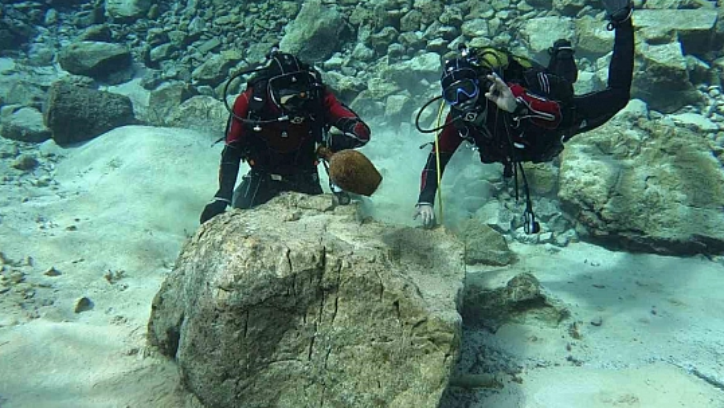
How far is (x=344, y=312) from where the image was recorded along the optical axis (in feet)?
7.59

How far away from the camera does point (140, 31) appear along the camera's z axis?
10.0 m

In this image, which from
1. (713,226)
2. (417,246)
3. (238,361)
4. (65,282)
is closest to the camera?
(238,361)

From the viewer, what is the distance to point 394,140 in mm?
7129

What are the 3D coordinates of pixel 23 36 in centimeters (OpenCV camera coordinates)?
(-796, -394, 1001)

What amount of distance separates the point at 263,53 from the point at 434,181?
19.6 feet

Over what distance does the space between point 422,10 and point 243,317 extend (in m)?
7.49

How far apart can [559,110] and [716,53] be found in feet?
16.8

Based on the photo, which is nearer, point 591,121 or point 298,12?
point 591,121

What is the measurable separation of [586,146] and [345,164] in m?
3.88

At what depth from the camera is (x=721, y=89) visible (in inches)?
246

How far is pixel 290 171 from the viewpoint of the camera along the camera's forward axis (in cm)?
464

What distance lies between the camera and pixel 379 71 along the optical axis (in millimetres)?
7691

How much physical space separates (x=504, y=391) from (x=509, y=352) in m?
0.45

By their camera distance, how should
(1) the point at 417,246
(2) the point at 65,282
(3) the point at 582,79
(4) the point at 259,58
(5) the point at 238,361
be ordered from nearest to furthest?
(5) the point at 238,361
(1) the point at 417,246
(2) the point at 65,282
(3) the point at 582,79
(4) the point at 259,58

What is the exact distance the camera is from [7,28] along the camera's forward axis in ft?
32.3

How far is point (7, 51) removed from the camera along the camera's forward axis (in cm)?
957

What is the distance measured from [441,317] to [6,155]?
288 inches

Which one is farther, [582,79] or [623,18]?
[582,79]

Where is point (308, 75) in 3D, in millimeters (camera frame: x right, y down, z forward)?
(-521, -1255, 4137)

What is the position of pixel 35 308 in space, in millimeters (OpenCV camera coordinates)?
(-2452, 778, 3273)

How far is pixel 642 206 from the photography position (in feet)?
15.1

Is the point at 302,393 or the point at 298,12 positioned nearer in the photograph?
the point at 302,393
